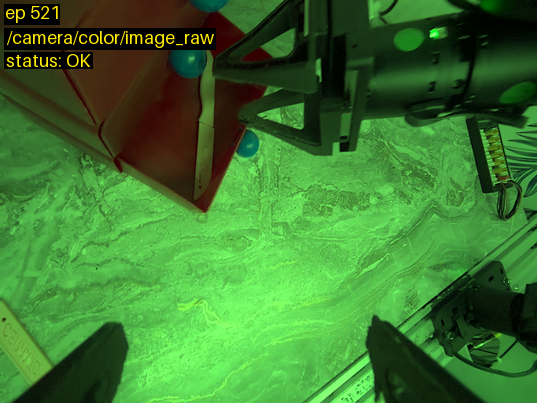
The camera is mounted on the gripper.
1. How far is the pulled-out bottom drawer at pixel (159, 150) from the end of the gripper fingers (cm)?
24.7 cm
